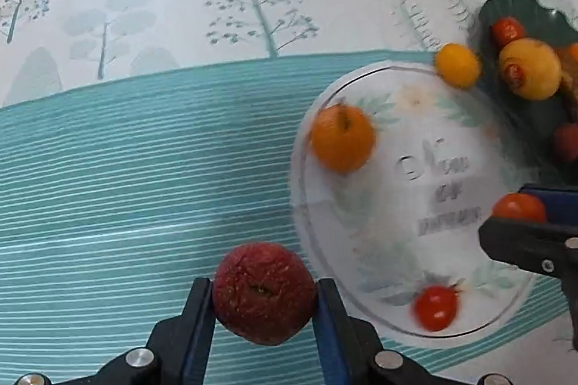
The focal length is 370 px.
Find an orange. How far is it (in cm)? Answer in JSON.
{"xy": [341, 134], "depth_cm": 19.9}
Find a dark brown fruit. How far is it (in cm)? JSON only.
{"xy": [265, 289], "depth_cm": 10.6}
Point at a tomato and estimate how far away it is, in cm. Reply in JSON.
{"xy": [437, 306], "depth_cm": 18.0}
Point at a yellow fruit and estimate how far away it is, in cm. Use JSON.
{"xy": [529, 67], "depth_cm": 21.2}
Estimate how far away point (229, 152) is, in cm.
22.7
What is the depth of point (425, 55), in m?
0.261
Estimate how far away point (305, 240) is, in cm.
21.2
